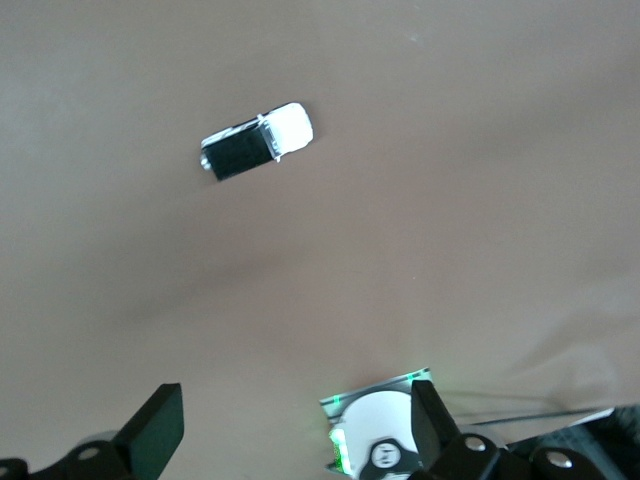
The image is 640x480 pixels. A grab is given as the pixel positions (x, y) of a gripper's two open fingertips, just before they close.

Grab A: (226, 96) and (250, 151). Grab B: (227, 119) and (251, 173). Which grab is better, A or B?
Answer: B

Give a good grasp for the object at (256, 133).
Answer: [[246, 113], [267, 167]]

